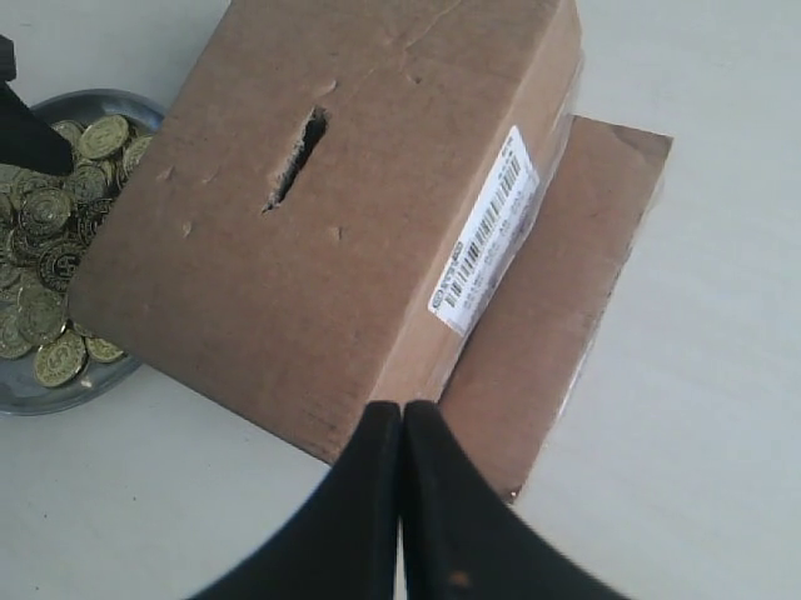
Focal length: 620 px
the box at x=302, y=253 lateral displacement relative to the gripper: Left 3.3 cm
the plate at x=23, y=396 lateral displacement relative to the gripper: Left 21.2 cm
the white barcode label lateral displacement relative to the gripper: Right 4.2 cm
the plate forward separation from the fingertips along the gripper's axis: 21.2 cm
